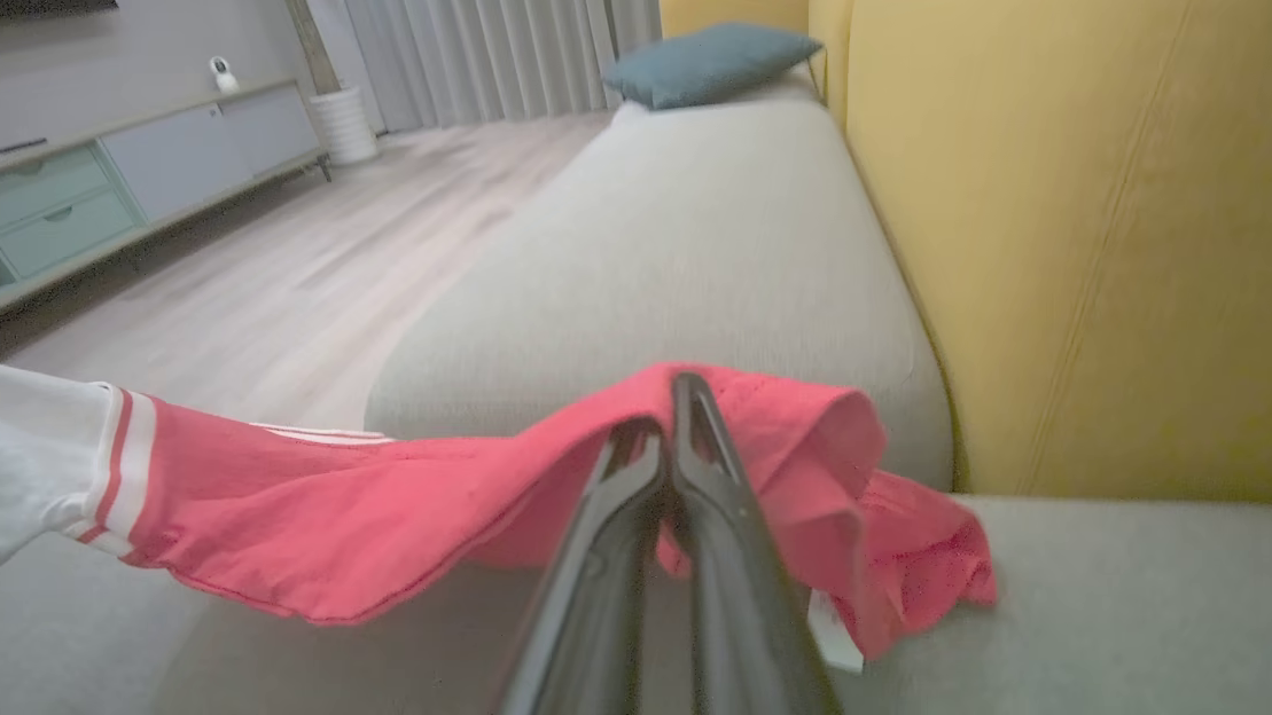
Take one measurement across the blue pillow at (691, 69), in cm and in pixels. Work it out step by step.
Real span ≈ 50.8 cm
Endpoints: (620, 91), (807, 36)
Apparent span = √((807 − 620)² + (91 − 36)²) = 195 px
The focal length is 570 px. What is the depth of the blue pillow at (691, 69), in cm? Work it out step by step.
Distance = focal length × real span / apparent span = 570 × 50.8 / 195 = 148.5 cm
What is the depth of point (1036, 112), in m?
0.352
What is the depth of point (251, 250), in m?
2.074
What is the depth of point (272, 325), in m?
1.502
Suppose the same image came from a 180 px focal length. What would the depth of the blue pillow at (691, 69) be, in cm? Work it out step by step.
Distance = focal length × real span / apparent span = 180 × 50.8 / 195 = 46.9 cm
